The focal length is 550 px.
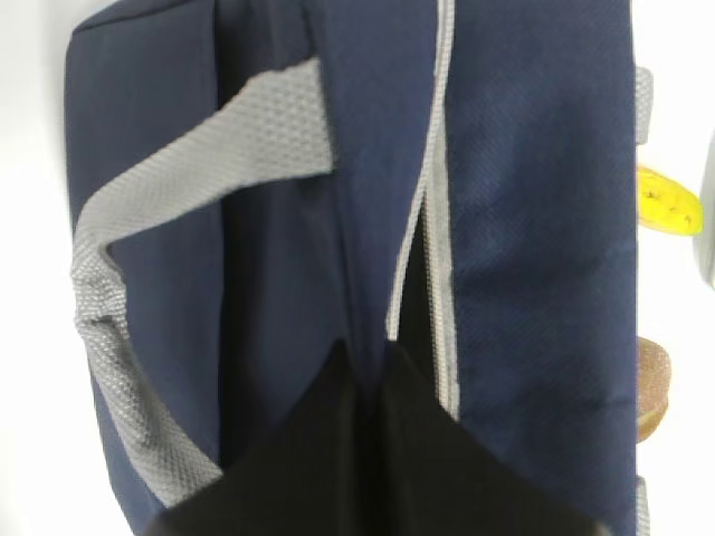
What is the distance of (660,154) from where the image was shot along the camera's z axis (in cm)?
41.3

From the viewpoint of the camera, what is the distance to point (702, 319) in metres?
0.442

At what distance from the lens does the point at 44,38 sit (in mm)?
275

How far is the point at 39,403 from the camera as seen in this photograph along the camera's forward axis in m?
0.287

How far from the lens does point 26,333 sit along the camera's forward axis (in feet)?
0.928

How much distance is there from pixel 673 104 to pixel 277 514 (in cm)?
45.1

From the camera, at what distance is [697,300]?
0.439 meters

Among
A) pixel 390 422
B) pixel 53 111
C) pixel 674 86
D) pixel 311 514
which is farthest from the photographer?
pixel 674 86

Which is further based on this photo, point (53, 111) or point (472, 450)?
point (53, 111)

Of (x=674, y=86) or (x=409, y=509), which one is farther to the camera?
(x=674, y=86)

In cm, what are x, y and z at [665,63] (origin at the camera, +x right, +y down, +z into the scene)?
(22.5, -13.7, 40.7)

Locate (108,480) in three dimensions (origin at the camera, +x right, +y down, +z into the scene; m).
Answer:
(-0.135, 0.125, 0.301)

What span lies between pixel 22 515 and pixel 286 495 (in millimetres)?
302

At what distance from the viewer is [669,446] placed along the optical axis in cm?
44.0

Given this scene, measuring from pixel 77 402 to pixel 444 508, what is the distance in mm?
287

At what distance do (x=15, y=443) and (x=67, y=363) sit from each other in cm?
4.7

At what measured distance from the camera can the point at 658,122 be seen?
40.9 centimetres
